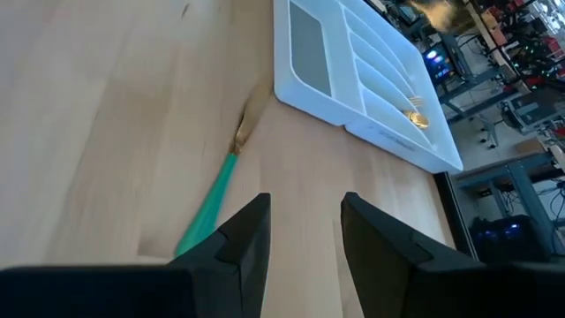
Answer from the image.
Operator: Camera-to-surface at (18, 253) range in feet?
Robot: The surface at (18, 253) is at a depth of 0.5ft.
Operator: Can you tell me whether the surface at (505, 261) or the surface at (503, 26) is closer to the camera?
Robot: Of the two, the surface at (505, 261) and the surface at (503, 26), the one nearest the camera is the surface at (505, 261).
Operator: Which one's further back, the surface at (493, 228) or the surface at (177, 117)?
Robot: Of the surface at (493, 228) and the surface at (177, 117), the one farther from the camera is the surface at (493, 228).
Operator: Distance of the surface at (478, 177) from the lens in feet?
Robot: The camera depth at the surface at (478, 177) is 9.5ft.
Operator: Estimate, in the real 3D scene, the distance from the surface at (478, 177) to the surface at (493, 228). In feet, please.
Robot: Going straight from the surface at (478, 177) to the surface at (493, 228) covers 2.1ft.
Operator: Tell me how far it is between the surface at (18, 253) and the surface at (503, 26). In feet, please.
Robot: The Euclidean distance from the surface at (18, 253) to the surface at (503, 26) measures 14.5ft.
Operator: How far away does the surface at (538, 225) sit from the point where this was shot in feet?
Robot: Measured from the camera, the surface at (538, 225) is 7.5ft away.
